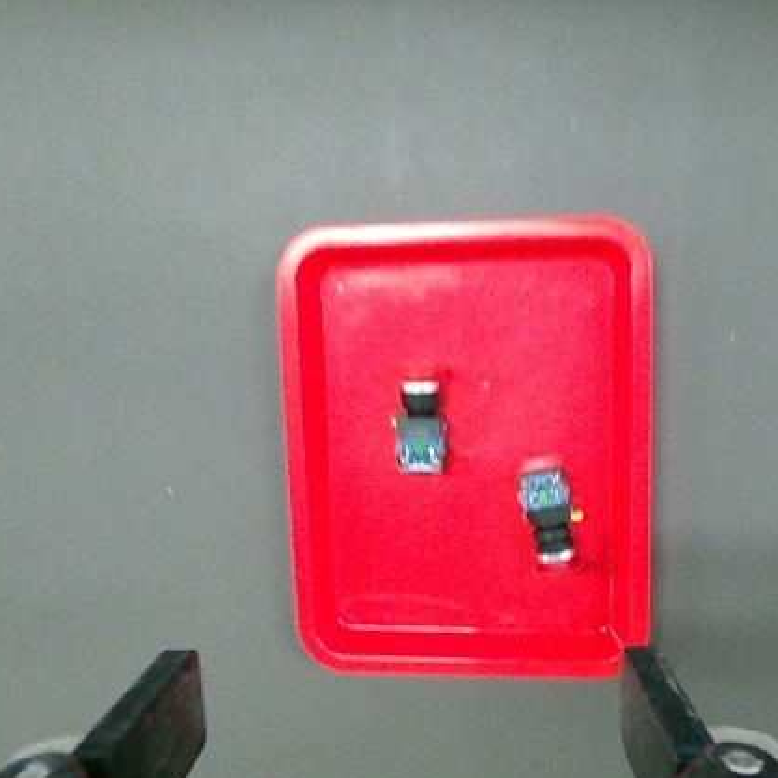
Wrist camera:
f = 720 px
[request] Robot self-check: advance 20 cm in gripper direction; still short of the shallow red plastic tray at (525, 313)? True or false?
[reply] True.
[request] Which way should the end effector shift to line up with the shallow red plastic tray, left or right? Reply in plain English.
[reply] Right, judging by the image.
[request] Which direction along the image's vertical axis must the gripper shift to point at the shallow red plastic tray? Reply in plain English.
[reply] Go up to aim at the shallow red plastic tray.
